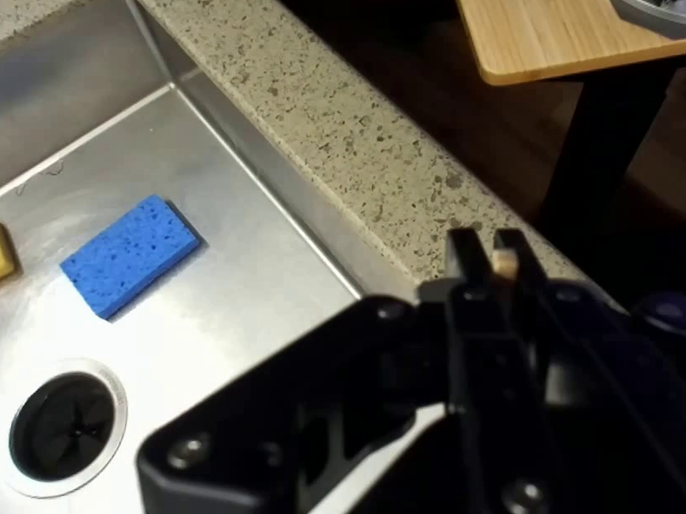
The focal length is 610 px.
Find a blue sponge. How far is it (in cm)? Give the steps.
Position in the image: (123, 259)
Edge pixels: (80, 294), (177, 216)
Apparent span = sqrt((177 - 80)^2 + (294 - 216)^2) = 124 px
True span: about 11.0 cm
Distance = focal length * true span / apparent span = 610 * 11.0 / 124 = 54.1 cm
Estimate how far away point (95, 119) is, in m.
0.654
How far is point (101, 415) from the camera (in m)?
0.534
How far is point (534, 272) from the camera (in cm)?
14.1
